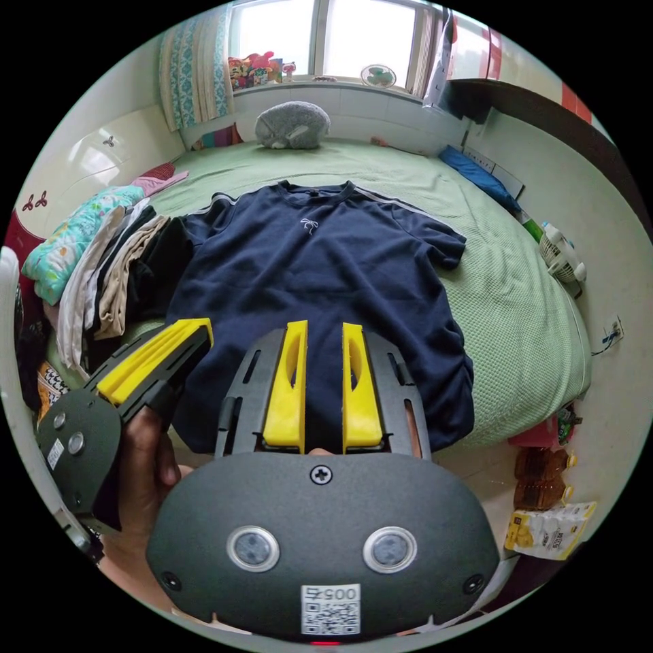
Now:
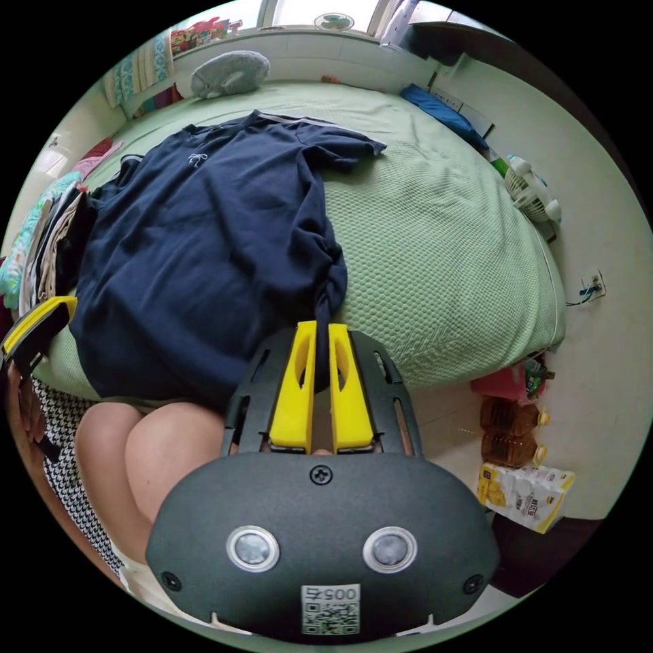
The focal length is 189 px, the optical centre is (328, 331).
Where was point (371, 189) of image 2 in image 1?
[466, 285]
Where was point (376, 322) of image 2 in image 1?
[482, 397]
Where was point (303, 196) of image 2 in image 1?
[431, 295]
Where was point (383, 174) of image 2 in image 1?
[469, 268]
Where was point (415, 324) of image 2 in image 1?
[501, 395]
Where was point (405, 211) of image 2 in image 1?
[487, 303]
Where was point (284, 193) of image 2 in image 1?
[412, 287]
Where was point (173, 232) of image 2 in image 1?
[306, 302]
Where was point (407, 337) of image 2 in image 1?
[497, 404]
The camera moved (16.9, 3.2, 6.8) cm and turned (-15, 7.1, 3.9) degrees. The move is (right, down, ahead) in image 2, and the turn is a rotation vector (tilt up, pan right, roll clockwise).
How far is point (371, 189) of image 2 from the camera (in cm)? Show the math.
Match in image 1: (466, 285)
Lens distortion: too large to triangulate
Depth ~ 25.9 cm
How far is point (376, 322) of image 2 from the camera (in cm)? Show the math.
Match in image 1: (482, 397)
Lens distortion: too large to triangulate
Depth ~ 22.1 cm
